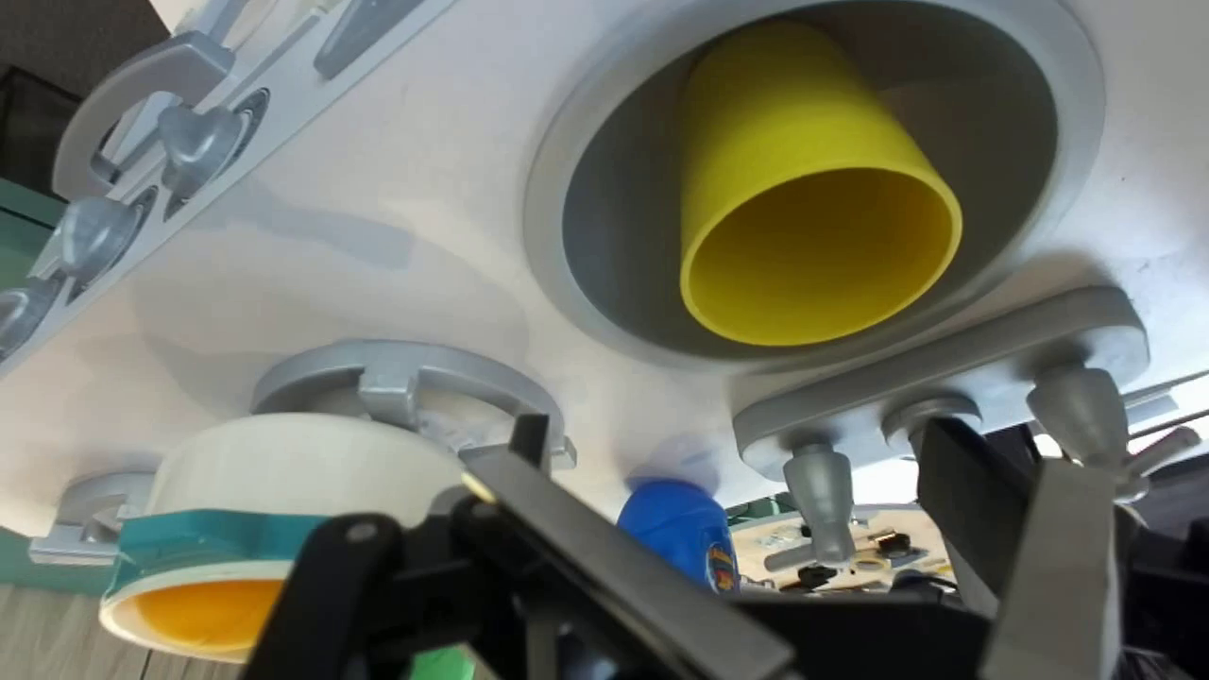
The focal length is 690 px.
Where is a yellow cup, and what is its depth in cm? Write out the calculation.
Location: (756, 141)
Edge pixels: (681, 182), (945, 182)
Apparent size = 945 - 681 = 264 px
Actual size ~ 6.5 cm
Depth = focal length * actual size / apparent size = 690 * 6.5 / 264 = 17.0 cm
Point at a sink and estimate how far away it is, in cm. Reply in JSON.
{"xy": [613, 256], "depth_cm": 22.0}
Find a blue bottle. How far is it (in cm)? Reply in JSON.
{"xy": [676, 529], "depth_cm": 33.3}
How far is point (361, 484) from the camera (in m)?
0.228
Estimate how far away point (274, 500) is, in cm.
21.4
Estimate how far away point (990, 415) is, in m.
0.276
